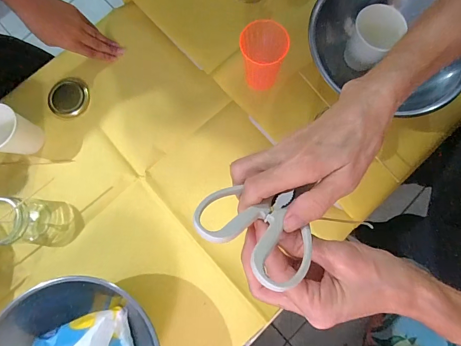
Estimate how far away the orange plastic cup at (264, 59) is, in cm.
48.9
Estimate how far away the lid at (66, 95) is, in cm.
58.0
